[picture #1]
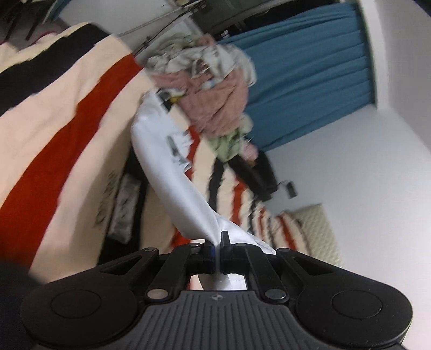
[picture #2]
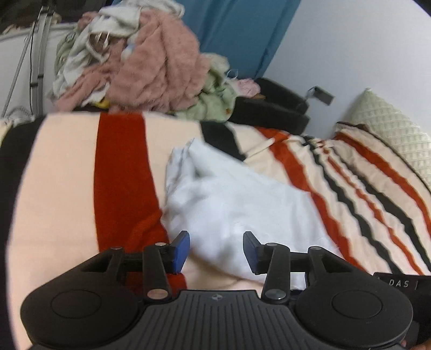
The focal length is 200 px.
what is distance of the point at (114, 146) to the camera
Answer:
The scene depth at the point at (114, 146) is 13.2 inches.
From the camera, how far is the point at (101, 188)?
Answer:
Along the camera's viewing axis, the point at (101, 188) is 10.5 inches out.
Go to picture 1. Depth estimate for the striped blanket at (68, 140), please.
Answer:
From where the picture was taken, the striped blanket at (68, 140) is about 9.8 inches away.
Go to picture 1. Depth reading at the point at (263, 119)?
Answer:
Along the camera's viewing axis, the point at (263, 119) is 80.5 inches out.
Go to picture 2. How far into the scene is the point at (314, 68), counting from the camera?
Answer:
The point at (314, 68) lies at roughly 48.4 inches from the camera.
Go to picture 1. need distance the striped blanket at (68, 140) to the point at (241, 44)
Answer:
The straight-line distance between the striped blanket at (68, 140) and the point at (241, 44) is 59.0 inches.
